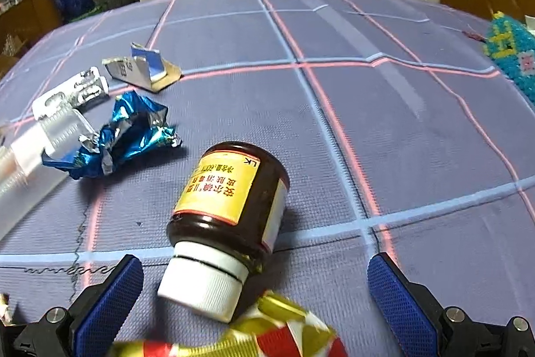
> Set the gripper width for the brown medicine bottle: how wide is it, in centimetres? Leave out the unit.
4.0
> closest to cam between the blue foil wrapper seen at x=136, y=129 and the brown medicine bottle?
brown medicine bottle
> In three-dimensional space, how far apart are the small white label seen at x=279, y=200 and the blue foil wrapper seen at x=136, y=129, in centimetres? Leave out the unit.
10.4
